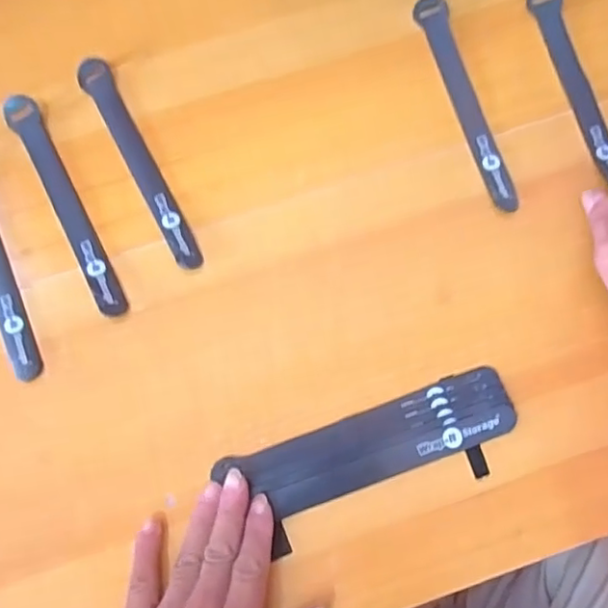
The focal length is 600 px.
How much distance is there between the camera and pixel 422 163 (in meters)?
0.471

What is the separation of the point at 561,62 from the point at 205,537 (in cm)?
44.4

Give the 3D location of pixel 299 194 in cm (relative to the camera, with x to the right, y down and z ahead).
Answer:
(-0.2, -7.7, 46.3)

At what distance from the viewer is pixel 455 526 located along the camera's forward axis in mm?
353

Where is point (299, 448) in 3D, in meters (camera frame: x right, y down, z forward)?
(-0.003, 0.098, 0.391)

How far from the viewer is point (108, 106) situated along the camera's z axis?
51.6cm

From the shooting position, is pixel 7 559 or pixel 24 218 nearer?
pixel 7 559

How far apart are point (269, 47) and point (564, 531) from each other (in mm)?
431

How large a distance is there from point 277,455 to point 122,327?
0.474ft

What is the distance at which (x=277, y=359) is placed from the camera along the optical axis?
0.421 metres

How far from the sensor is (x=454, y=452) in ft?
1.222

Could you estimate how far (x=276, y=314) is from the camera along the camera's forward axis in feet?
1.419

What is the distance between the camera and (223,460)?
15.24 inches

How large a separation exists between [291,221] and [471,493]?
0.232 m

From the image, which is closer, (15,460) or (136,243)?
(15,460)

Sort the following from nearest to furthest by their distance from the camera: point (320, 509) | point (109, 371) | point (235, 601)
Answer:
point (235, 601) → point (320, 509) → point (109, 371)

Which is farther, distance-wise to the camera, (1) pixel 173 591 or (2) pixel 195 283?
(2) pixel 195 283

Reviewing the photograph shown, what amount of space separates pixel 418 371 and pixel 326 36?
0.291 metres

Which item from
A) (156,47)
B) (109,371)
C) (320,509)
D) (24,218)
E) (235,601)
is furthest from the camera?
(156,47)

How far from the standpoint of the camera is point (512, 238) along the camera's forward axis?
434 mm

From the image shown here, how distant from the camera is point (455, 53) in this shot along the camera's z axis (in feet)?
1.647

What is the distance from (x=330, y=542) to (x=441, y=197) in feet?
0.861

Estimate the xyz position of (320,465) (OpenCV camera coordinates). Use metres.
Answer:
(0.011, 0.108, 0.384)
